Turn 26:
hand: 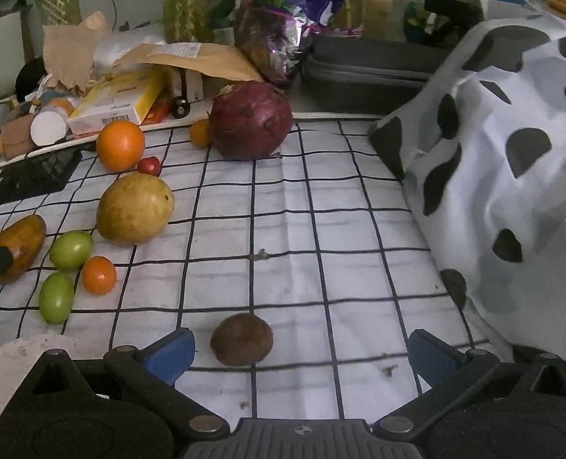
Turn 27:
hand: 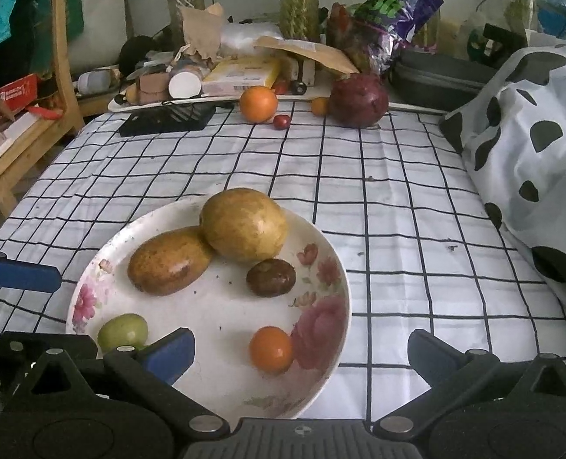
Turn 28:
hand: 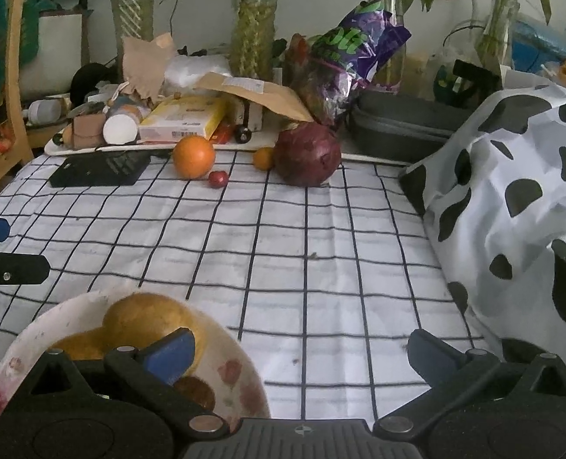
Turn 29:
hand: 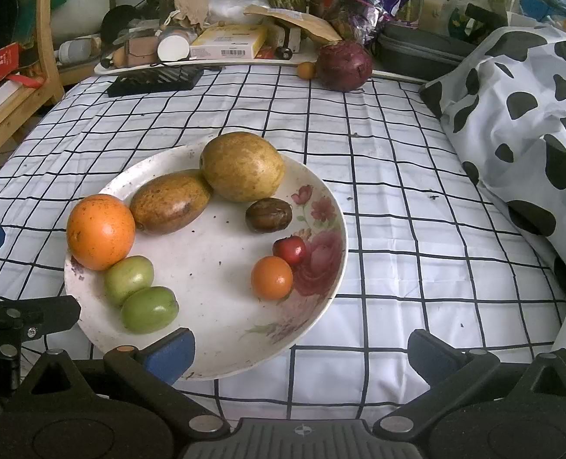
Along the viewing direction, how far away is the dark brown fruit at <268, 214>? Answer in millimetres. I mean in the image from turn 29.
233 mm
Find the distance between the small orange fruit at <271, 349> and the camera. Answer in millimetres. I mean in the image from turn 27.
182 mm
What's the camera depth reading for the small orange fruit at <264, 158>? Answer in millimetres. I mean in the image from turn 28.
392 mm
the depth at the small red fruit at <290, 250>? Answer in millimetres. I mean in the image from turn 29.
217 mm
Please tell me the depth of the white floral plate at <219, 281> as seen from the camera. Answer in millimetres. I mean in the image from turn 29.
221 mm
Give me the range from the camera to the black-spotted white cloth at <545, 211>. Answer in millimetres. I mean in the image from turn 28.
249 mm
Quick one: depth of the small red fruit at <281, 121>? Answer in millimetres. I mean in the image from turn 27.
408 mm
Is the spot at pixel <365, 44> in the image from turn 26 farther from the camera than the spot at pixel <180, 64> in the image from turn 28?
nope
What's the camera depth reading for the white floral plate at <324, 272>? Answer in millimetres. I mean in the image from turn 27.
225 mm
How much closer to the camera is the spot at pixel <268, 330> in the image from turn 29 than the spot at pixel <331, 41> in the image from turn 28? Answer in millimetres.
213 mm
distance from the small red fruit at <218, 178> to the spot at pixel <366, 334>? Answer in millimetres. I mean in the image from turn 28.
234 mm
